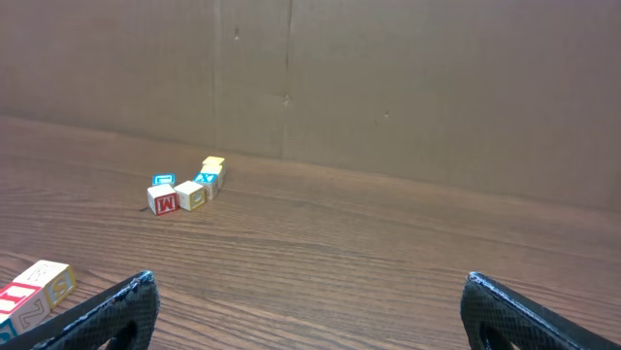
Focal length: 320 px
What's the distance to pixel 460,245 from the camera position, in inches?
It's roughly 17 in from the lens.
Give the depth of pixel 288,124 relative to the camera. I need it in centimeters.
Depth: 62 cm.
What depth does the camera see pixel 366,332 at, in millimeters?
Pixel 366,332 sits about 296 mm away.
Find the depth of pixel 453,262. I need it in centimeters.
Estimated at 40 cm.
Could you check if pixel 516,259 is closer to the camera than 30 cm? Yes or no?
no
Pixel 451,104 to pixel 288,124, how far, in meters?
Roughly 0.30 m.
